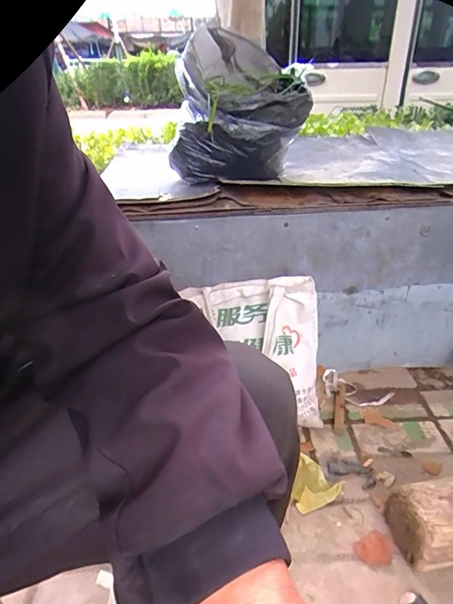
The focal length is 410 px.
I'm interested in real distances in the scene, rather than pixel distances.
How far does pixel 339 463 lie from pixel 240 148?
0.699 metres

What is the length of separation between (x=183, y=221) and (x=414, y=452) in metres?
0.706

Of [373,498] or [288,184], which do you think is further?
[288,184]

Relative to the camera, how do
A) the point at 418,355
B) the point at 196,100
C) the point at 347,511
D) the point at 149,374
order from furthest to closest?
1. the point at 418,355
2. the point at 196,100
3. the point at 347,511
4. the point at 149,374

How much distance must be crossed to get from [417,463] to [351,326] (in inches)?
13.84

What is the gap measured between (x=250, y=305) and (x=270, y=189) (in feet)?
0.907

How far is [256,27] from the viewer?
1.408m

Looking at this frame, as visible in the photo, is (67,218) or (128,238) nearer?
(67,218)

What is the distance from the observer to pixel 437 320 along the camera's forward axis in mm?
1073

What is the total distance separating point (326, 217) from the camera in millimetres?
883

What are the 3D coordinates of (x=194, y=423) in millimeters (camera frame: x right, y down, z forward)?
(-19, 73, 245)

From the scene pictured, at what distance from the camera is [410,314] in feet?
3.519

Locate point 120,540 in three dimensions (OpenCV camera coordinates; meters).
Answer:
(-0.057, 0.129, 0.219)

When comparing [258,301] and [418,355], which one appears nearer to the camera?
[258,301]

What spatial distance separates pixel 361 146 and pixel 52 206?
1449mm

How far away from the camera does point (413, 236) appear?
0.948 metres

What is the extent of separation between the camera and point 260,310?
0.905m

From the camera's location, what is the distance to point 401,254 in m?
0.963

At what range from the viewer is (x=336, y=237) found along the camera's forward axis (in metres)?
0.919

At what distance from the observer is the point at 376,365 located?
1125mm

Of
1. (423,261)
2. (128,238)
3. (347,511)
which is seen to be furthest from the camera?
(423,261)

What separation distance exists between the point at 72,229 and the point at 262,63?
2.836 feet

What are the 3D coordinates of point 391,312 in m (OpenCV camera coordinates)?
(0.430, 0.028, 1.059)
